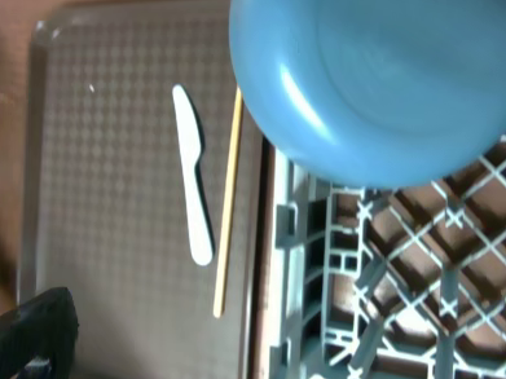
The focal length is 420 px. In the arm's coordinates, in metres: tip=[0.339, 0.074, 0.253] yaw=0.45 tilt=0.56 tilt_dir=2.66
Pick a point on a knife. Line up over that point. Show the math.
Knife: at (201, 242)
Going straight down, the gripper lands at: (409, 216)
Error right in the image ≈ -0.193 m
Error up in the image ≈ -0.033 m
Image right, in the arm's axes = (cos(yaw), sin(yaw)) = (cos(0.45), sin(0.45)) = (0.900, 0.435)
Image up, in the arm's axes = (-sin(yaw), cos(yaw)) = (-0.435, 0.900)
Move = error right × image right + error up × image up = -0.193 × (0.900, 0.435) + (-0.033) × (-0.435, 0.900) = (-0.159, -0.114) m
New position = tip + move = (0.339, 0.074) + (-0.159, -0.114) = (0.180, -0.040) m
Distance to move = √((-0.159)² + (-0.114)²) = 0.196 m
Lined up already (within 0.02 m)? 0.196 ≥ 0.02, so no
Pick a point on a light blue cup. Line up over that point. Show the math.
Light blue cup: at (391, 26)
Going straight down, the gripper lands at: (409, 216)
Error right in the image ≈ 0.003 m
Error up in the image ≈ 0.111 m
Image right, in the arm's axes = (cos(yaw), sin(yaw)) = (cos(0.45), sin(0.45)) = (0.900, 0.435)
Image up, in the arm's axes = (-sin(yaw), cos(yaw)) = (-0.435, 0.900)
Move = error right × image right + error up × image up = 0.003 × (0.900, 0.435) + 0.111 × (-0.435, 0.900) = (-0.046, 0.101) m
New position = tip + move = (0.339, 0.074) + (-0.046, 0.101) = (0.293, 0.175) m
Distance to move = √((-0.046)² + 0.101²) = 0.111 m
Lined up already (within 0.02 m)? 0.111 ≥ 0.02, so no
